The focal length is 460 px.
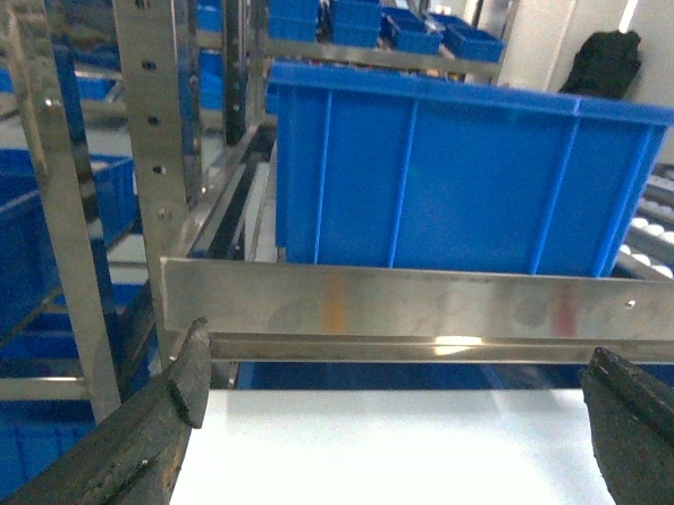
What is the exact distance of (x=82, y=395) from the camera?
0.577 m

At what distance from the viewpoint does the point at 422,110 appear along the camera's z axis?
0.356m

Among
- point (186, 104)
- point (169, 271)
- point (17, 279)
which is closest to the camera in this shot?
point (169, 271)

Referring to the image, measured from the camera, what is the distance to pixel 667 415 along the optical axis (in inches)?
2.90

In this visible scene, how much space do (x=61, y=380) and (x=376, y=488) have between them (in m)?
0.417

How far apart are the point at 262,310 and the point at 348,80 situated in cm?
20.5

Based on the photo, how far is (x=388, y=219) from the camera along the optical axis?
1.279ft

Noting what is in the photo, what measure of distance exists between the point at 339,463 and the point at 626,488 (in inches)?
15.06

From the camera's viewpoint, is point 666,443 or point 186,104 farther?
point 186,104

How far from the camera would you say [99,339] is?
0.544 metres

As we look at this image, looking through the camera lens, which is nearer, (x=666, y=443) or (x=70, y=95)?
(x=666, y=443)

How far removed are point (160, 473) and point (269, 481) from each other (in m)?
0.369

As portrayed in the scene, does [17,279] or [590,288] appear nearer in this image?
[590,288]

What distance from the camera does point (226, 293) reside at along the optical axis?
0.398 meters

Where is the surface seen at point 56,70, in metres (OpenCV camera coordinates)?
(-0.243, -0.158, 0.406)

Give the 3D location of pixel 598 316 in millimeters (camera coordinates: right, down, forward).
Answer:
(260, 63, 440)

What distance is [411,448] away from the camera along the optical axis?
450 mm

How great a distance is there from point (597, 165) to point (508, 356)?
0.201 metres

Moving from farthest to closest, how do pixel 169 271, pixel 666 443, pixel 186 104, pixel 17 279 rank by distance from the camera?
pixel 17 279 → pixel 186 104 → pixel 169 271 → pixel 666 443

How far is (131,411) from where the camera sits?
0.255 feet

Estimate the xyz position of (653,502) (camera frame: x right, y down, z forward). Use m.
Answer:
(0.057, 0.045, 0.078)

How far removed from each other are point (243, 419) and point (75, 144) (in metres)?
0.315

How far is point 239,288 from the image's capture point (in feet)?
1.303
